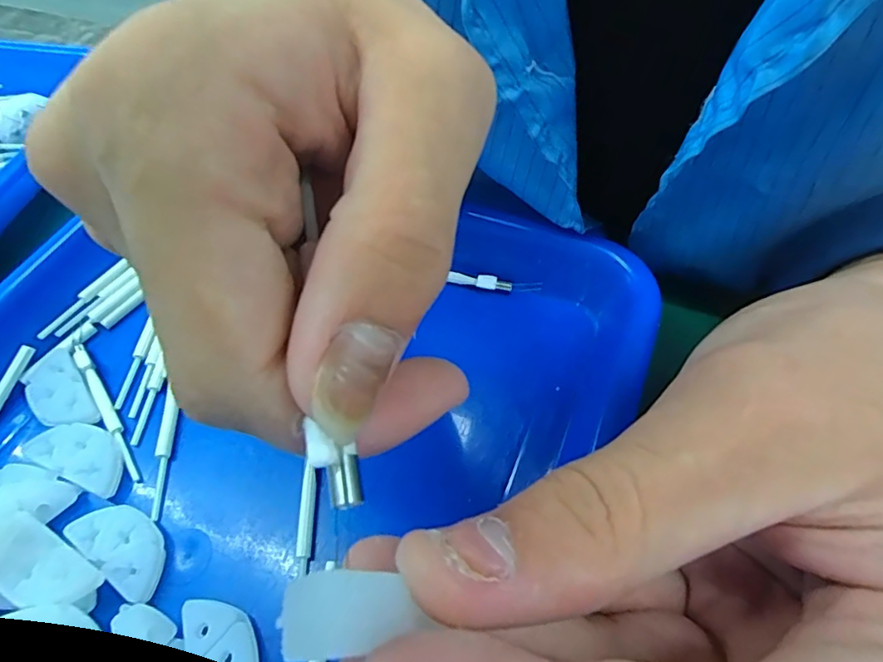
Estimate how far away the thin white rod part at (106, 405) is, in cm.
21.0
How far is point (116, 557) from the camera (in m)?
0.17
